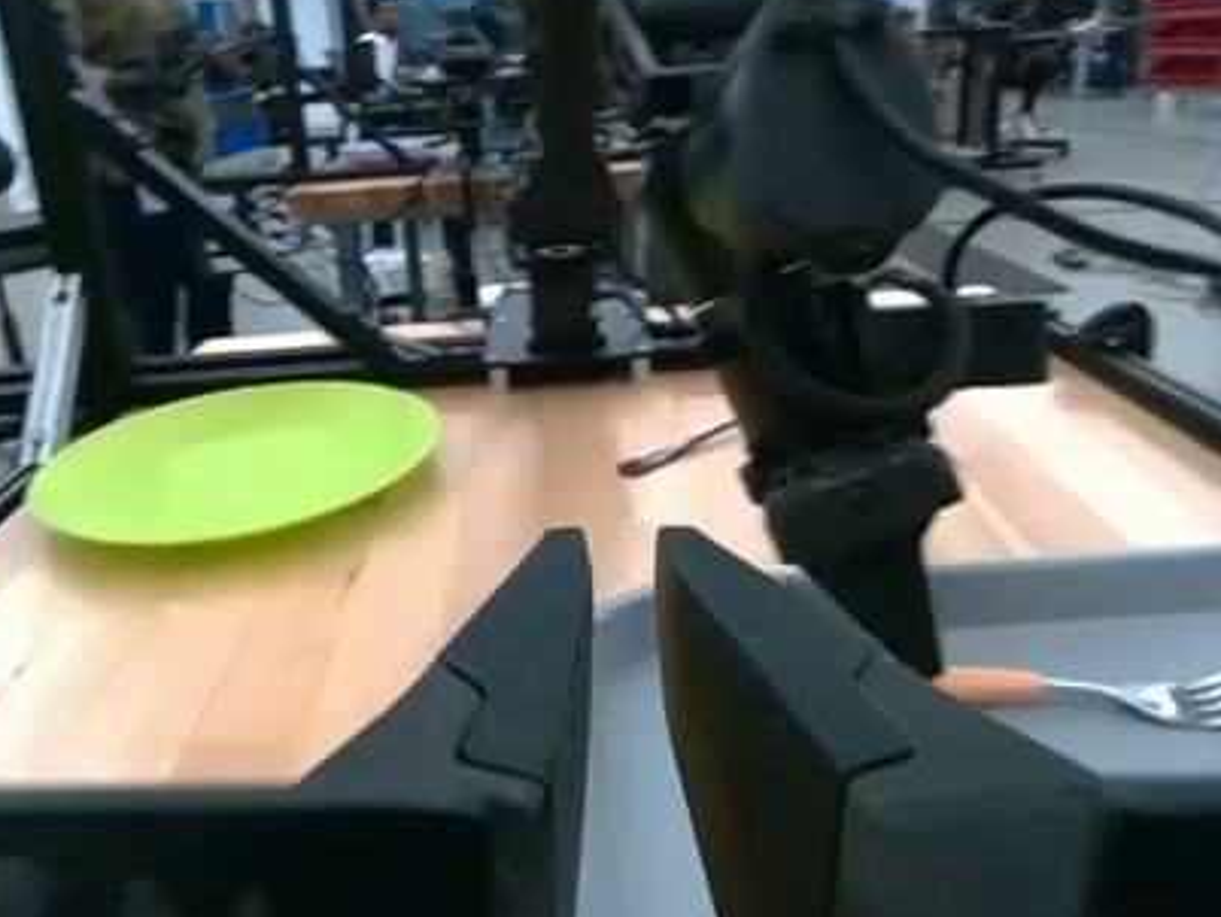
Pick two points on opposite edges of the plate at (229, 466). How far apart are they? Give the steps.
Actual span: about 24.5 cm
Edge pixels: (28, 506), (439, 423)
Span in the image = sqrt((439 - 28)^2 + (506 - 423)^2) = 419 px
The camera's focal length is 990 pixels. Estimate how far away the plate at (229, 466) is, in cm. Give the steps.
Distance from the camera = focal length * actual span / span in the image = 990 * 24.5 / 419 = 57.9 cm
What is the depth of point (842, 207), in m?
0.277
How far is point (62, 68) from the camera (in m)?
0.710
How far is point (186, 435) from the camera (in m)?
0.683
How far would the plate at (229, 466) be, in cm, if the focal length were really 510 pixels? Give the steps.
Distance from the camera = focal length * actual span / span in the image = 510 * 24.5 / 419 = 29.8 cm
